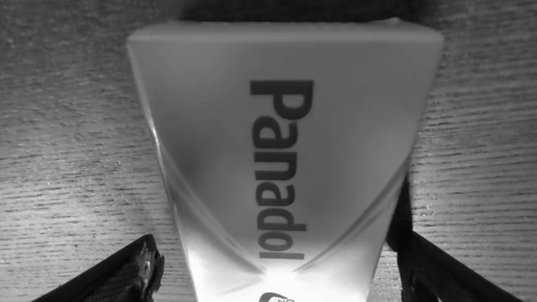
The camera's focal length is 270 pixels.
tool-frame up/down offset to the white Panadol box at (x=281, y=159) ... up by 0.05 metres
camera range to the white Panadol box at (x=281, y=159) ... 0.05 metres
